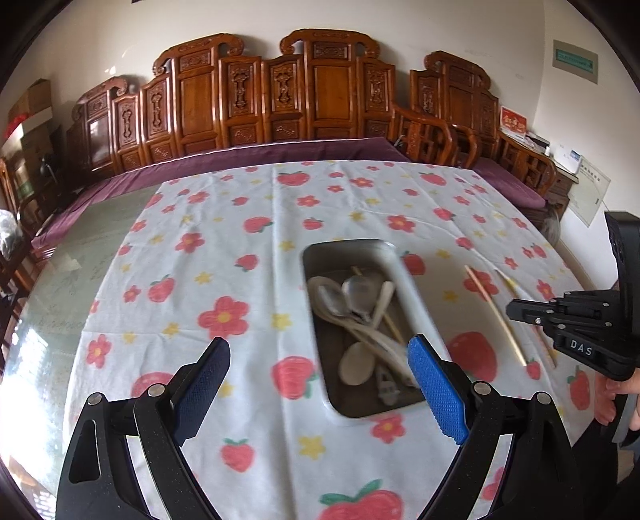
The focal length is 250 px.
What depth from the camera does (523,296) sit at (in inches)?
12.38

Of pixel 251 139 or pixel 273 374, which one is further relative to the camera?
pixel 251 139

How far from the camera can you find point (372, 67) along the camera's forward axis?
3.051 ft

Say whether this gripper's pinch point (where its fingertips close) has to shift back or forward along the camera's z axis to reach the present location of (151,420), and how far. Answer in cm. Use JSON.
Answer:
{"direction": "back", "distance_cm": 7.7}

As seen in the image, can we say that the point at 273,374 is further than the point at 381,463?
Yes

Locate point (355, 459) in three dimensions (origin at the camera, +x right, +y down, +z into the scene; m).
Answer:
(0.033, 0.176, 0.180)

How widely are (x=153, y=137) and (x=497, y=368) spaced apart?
1593mm

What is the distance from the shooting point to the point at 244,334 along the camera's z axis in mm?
274

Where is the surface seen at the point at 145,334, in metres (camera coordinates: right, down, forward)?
(-0.232, 0.083, 0.261)

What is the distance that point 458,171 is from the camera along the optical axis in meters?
0.666

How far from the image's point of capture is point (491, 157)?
4.025ft

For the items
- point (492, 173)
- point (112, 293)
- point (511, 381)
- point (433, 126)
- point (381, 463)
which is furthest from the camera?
point (492, 173)

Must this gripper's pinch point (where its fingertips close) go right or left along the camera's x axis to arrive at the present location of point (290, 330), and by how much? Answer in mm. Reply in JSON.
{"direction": "left", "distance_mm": 33}

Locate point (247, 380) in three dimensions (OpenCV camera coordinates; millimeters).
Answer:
(-76, 115, 235)

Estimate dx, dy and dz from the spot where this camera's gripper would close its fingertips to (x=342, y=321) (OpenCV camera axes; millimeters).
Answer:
(25, 18, 131)

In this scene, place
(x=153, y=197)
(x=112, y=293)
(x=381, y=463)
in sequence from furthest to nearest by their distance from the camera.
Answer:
1. (x=153, y=197)
2. (x=112, y=293)
3. (x=381, y=463)

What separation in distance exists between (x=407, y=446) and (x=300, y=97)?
133.8 centimetres

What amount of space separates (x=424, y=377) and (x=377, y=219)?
0.378m

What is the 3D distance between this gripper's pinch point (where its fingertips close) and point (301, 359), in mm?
139

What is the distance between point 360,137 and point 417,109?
391 millimetres

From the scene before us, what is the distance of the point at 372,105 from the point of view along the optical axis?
105.9 centimetres

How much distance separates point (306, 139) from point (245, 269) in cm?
104.4

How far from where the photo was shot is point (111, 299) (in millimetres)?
294

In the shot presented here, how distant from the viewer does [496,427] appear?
5.0 centimetres

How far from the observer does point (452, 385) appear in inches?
2.93

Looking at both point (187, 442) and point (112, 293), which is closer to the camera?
point (187, 442)

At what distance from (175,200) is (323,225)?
0.368 meters
